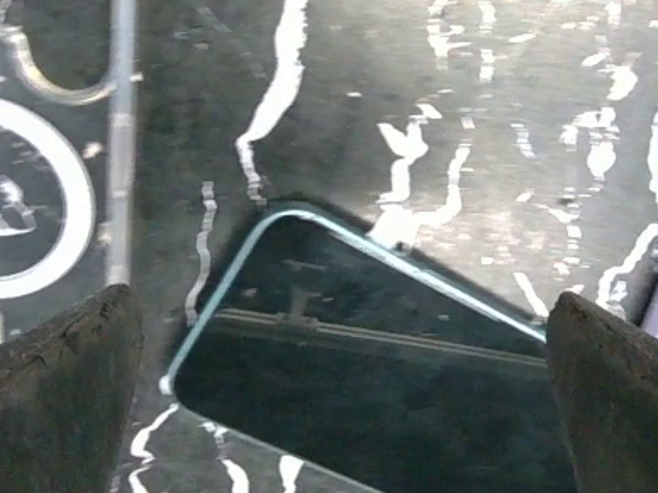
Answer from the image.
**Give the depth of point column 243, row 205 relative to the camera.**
Roughly 20.1 centimeters

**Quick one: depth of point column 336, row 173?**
Roughly 19.9 centimeters

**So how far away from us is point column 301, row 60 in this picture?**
Roughly 18.7 centimeters

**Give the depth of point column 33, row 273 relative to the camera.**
Roughly 20.2 centimeters

